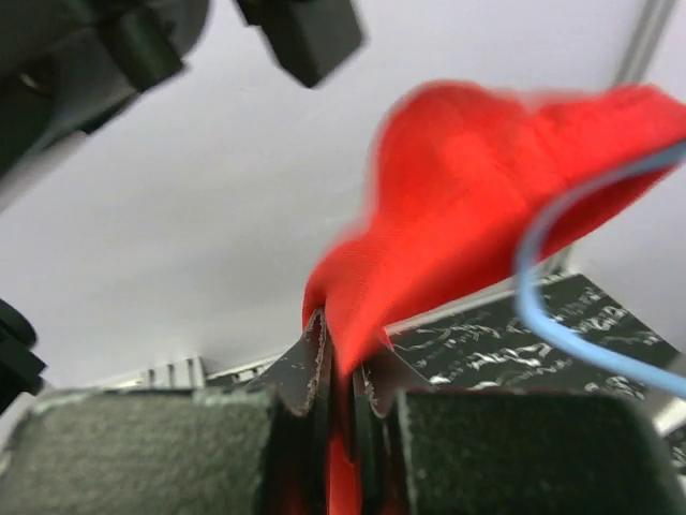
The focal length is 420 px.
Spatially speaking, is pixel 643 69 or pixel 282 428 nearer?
pixel 282 428

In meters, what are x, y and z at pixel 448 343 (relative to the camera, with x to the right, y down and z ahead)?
(0.170, 0.137, 0.706)

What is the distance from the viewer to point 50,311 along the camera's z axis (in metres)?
0.543

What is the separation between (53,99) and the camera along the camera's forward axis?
0.216 ft

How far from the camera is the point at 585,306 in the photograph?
0.774m

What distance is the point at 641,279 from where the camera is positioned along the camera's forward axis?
72.5 centimetres

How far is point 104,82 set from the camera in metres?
0.077

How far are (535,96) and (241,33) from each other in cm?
43.0

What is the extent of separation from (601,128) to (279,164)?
492 millimetres

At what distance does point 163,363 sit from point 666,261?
2.718 feet

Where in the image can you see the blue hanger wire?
(525, 270)

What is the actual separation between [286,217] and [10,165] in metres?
0.510

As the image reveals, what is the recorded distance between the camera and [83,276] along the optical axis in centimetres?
53.1

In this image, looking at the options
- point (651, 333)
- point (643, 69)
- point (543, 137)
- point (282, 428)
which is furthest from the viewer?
point (651, 333)

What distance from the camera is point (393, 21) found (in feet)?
1.575

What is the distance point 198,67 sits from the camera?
0.438 m

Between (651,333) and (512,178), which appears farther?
(651,333)

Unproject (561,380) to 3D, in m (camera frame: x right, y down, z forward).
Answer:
(0.334, 0.185, 0.651)
